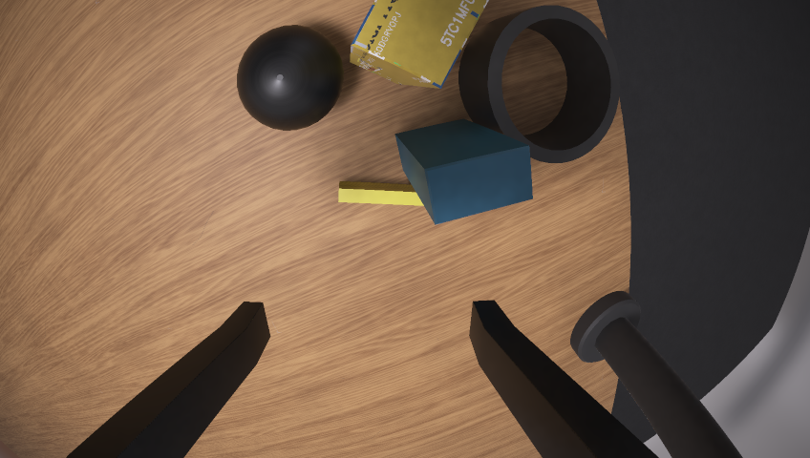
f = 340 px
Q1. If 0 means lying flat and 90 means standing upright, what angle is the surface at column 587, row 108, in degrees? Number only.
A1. 90

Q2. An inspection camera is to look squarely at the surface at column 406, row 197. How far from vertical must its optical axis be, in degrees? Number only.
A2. 0

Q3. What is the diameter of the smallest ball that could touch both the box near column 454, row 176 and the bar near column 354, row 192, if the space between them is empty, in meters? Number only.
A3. 0.01

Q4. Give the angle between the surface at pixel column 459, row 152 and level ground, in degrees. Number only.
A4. 90

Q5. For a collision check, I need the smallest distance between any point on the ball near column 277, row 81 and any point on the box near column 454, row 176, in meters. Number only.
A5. 0.04

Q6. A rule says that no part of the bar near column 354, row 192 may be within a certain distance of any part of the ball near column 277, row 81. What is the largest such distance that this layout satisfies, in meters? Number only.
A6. 0.04

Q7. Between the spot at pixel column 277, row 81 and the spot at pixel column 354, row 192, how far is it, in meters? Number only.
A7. 0.09

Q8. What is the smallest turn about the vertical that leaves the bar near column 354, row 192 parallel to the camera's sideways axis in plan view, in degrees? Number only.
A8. 6

